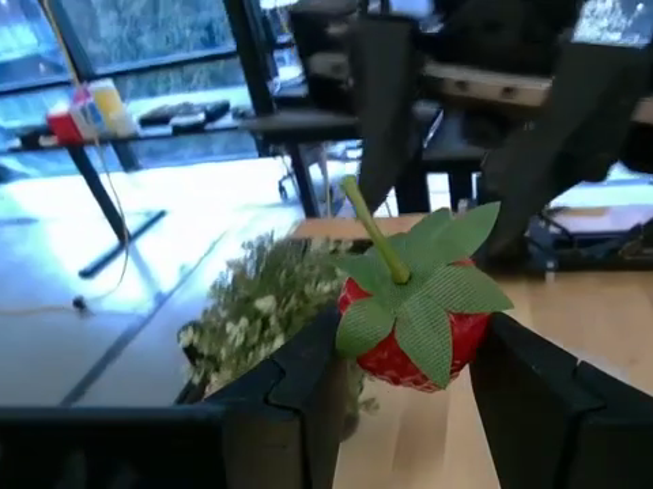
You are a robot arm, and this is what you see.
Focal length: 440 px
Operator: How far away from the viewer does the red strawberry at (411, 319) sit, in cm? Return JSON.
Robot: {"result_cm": 8.9}
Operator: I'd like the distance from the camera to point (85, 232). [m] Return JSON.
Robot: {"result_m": 3.338}
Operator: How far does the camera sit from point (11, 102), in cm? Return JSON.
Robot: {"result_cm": 384.9}
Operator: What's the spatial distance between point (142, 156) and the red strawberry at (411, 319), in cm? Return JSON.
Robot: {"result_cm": 409.6}
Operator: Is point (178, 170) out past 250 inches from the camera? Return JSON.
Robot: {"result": false}
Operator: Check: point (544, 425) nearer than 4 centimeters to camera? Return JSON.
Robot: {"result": false}
